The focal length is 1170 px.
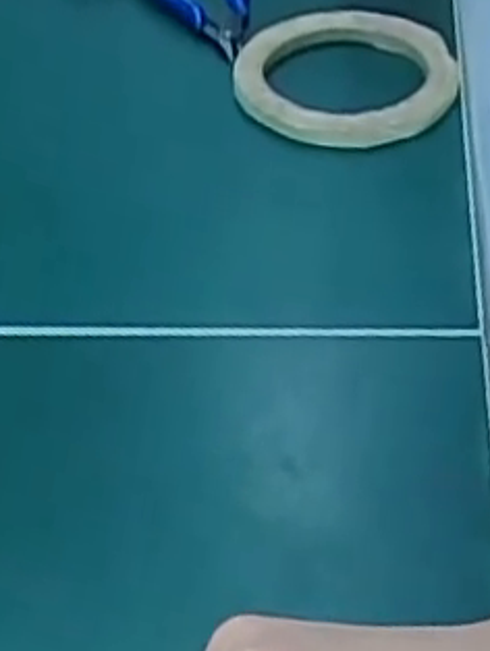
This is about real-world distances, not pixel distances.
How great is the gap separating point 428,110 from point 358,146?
4.1 cm

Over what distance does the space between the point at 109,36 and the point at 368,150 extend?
0.213 m

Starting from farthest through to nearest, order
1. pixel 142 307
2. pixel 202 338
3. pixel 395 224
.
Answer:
pixel 142 307
pixel 395 224
pixel 202 338

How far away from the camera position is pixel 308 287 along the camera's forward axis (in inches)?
22.91

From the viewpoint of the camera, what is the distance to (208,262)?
619 millimetres

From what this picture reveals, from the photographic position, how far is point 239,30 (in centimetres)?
65.2

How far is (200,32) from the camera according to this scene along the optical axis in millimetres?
660

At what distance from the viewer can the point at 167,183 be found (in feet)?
2.159

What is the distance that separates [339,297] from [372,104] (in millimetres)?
97

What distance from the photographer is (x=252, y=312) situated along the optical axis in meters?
0.599

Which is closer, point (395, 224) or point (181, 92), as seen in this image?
point (395, 224)

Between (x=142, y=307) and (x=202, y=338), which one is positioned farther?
(x=142, y=307)

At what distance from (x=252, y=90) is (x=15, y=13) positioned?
209mm

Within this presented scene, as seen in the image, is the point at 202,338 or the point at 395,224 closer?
the point at 202,338

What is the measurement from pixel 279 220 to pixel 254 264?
0.085 feet

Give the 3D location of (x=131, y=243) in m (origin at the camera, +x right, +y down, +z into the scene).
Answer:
(-0.064, -0.046, 0.658)

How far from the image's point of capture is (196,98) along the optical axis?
652 millimetres

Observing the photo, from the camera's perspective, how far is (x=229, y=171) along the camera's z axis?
0.620 metres

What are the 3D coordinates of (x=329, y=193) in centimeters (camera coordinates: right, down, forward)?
(4.1, -6.4, 57.4)

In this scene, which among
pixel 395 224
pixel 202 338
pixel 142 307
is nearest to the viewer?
pixel 202 338

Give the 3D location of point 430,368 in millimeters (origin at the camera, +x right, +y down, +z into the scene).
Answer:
(79, 18, 498)

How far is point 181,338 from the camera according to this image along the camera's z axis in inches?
19.60

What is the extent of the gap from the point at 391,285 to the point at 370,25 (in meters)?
0.158
